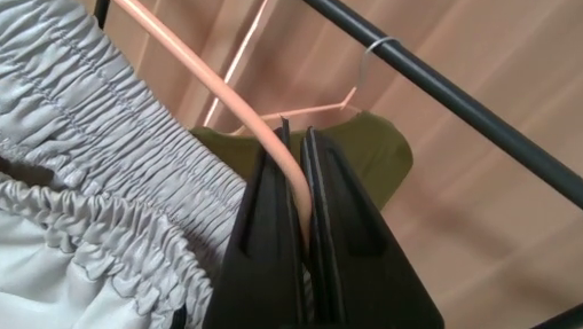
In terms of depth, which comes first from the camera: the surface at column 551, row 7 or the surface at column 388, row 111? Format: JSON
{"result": "surface at column 551, row 7"}

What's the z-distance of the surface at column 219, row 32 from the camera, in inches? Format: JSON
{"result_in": 28.1}

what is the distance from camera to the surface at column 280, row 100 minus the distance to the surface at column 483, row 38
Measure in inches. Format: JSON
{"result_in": 8.5}

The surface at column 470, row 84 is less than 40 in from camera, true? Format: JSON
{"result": true}

